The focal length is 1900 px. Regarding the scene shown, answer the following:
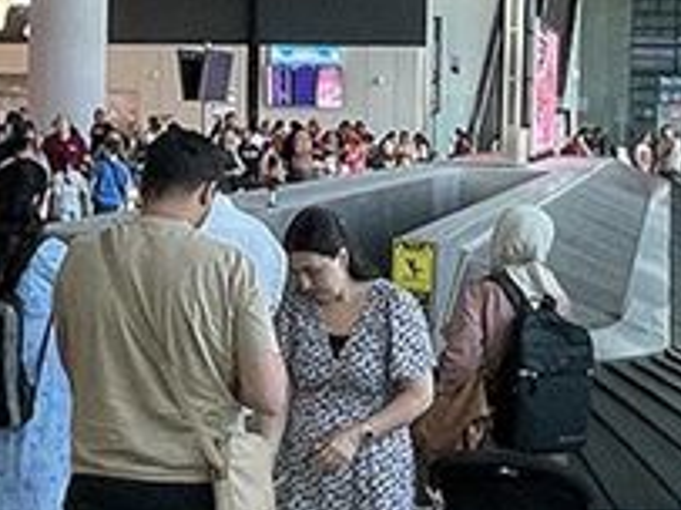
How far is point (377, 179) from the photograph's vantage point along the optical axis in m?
18.5

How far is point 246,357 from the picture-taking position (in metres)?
3.84

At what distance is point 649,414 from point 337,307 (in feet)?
12.4

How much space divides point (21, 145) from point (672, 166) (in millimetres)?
20328

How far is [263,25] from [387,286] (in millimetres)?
32237

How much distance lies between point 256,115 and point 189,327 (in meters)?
32.8

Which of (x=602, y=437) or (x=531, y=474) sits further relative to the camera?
(x=602, y=437)

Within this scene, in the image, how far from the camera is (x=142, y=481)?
3819 mm

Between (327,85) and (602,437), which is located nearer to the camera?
(602,437)

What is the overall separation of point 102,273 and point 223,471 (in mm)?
482

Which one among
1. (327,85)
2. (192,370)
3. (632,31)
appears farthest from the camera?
(632,31)

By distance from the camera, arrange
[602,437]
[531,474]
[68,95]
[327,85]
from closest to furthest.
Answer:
[531,474] → [602,437] → [68,95] → [327,85]

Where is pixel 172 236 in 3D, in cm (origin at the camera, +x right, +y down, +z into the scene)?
(-34, -4, 387)

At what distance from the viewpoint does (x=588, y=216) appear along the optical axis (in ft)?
55.3

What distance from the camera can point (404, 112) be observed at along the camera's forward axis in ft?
120

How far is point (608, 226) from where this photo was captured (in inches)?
644

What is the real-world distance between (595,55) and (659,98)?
17.8ft

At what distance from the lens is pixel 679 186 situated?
29.1 metres

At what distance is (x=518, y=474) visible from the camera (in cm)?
475

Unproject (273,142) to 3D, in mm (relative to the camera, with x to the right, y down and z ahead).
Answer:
(-893, -1474, 25300)

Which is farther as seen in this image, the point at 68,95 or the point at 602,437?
the point at 68,95

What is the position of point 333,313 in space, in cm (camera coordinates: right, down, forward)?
(-2, 15, 492)

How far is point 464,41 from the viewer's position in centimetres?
4367
